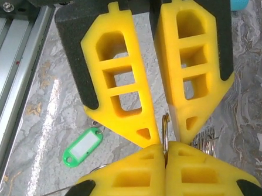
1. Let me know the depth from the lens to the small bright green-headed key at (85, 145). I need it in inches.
9.9 inches
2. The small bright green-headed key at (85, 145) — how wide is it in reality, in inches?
0.9 inches
